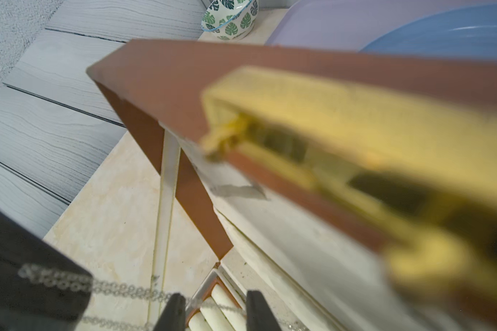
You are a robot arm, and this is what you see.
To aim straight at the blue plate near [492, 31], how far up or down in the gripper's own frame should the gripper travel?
That's 8.6 centimeters up, gripper frame.

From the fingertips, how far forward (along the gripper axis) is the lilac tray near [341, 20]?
Something like 31.5 centimeters.

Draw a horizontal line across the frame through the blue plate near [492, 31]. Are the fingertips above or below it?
The fingertips appear below the blue plate near [492, 31] in the frame.

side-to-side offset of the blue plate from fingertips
Maybe 23.9 centimeters to the right.

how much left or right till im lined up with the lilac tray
My estimate is 17.2 centimeters to the right.

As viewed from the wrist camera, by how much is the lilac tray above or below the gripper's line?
Just 9.8 centimeters up.

